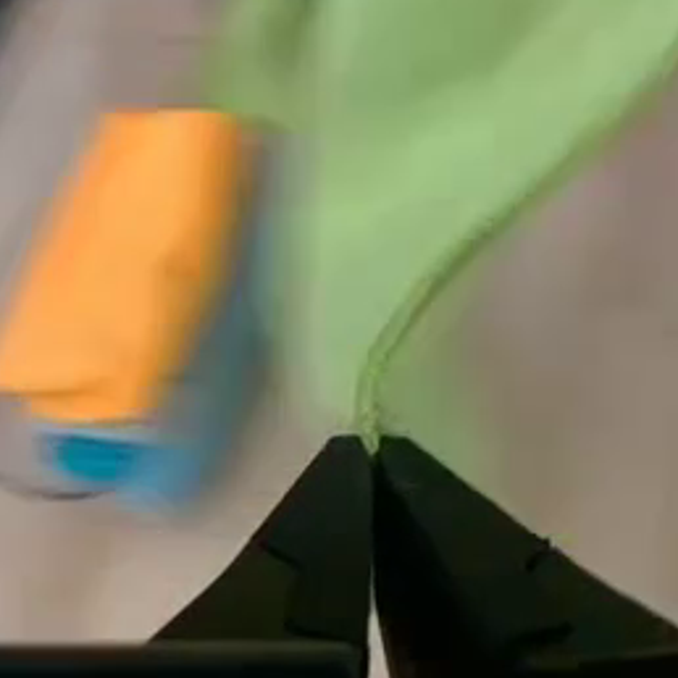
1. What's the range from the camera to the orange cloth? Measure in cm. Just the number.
37
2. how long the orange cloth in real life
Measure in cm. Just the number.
16
